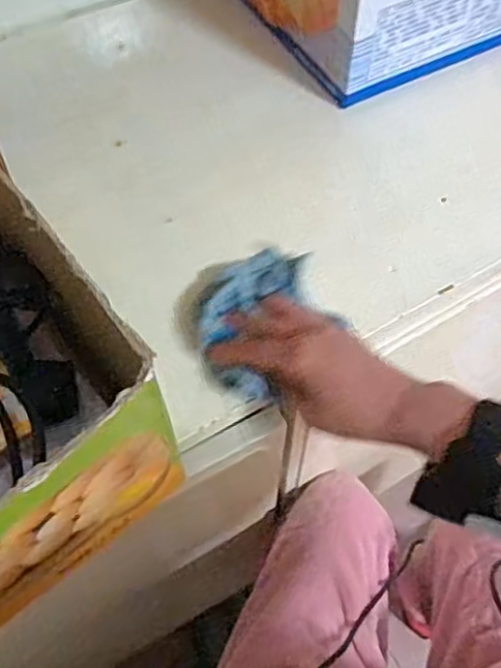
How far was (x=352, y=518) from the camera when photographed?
2.195 ft

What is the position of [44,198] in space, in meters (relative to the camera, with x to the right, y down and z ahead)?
(-0.165, -0.109, 0.550)

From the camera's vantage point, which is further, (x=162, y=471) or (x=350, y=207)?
(x=350, y=207)

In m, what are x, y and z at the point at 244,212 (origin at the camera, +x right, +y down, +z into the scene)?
(-0.005, -0.104, 0.574)

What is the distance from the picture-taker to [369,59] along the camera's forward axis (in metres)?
0.59

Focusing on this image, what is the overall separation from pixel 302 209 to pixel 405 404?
22.4 cm

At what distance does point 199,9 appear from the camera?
2.300 feet

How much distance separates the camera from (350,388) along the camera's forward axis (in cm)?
42.1

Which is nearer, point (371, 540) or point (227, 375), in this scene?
point (227, 375)

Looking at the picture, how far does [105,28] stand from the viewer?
27.10 inches

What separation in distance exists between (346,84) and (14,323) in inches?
15.00

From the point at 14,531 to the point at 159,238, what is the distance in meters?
0.30

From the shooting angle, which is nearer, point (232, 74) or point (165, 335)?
point (165, 335)

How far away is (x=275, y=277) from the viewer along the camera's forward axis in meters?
0.52

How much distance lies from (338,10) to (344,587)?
0.51 metres

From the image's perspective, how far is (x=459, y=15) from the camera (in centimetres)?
59.7

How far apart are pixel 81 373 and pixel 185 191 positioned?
22.7cm

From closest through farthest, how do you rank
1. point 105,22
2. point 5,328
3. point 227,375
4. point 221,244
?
point 5,328
point 227,375
point 221,244
point 105,22

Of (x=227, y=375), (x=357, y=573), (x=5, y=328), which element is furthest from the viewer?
(x=357, y=573)

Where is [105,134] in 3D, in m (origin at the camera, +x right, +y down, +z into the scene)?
(-0.129, -0.178, 0.604)

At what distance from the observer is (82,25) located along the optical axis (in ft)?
2.27

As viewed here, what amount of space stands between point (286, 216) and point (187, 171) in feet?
0.33

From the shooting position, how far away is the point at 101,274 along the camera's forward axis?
51.9 cm
